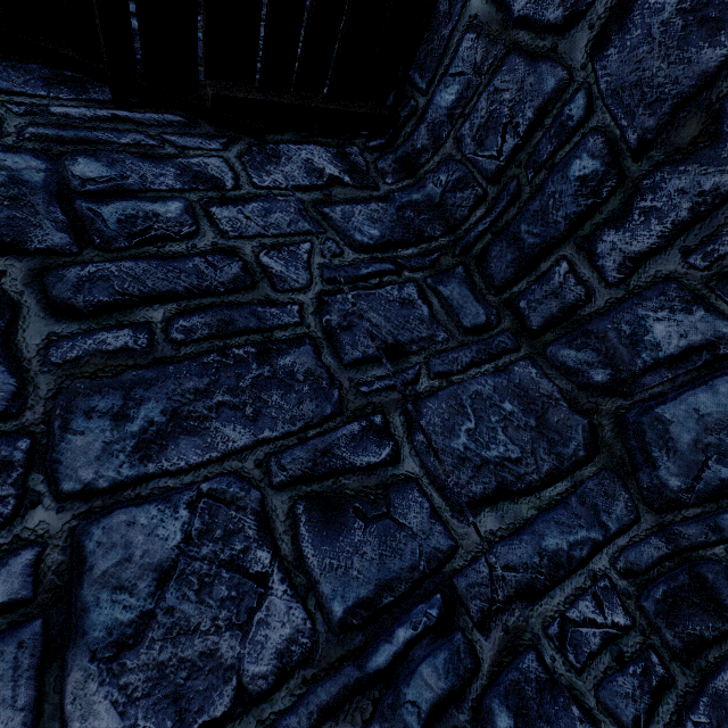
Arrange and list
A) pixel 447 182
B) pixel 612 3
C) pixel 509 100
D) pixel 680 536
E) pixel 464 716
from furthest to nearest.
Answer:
pixel 447 182
pixel 509 100
pixel 680 536
pixel 612 3
pixel 464 716

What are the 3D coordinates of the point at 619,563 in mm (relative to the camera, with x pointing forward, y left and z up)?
(2070, -1452, -1135)

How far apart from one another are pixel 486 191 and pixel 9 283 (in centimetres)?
288

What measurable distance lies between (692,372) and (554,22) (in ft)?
6.96

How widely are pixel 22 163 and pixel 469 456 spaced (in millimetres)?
2938

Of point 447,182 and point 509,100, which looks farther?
point 447,182

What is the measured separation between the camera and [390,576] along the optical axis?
5.29 feet

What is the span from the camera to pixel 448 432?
210 cm

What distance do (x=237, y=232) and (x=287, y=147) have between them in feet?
3.62

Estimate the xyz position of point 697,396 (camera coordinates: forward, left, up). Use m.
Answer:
(1.96, -1.80, -0.17)

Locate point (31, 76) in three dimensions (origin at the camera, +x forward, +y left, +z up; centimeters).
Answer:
(230, 210, 182)

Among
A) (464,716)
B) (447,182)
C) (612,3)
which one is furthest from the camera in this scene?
(447,182)

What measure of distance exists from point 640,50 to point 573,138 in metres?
0.43

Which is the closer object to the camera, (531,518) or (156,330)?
(156,330)

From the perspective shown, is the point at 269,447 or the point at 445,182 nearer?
the point at 269,447

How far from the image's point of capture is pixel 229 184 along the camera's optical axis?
2453 millimetres

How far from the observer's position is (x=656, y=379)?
82.7 inches

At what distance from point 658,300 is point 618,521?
1.30 m

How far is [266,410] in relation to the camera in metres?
1.78

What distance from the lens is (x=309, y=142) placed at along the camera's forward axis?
3031 millimetres

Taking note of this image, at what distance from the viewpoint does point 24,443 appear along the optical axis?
4.55ft

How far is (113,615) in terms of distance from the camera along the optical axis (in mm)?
1241

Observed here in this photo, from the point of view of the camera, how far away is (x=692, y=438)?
203 centimetres
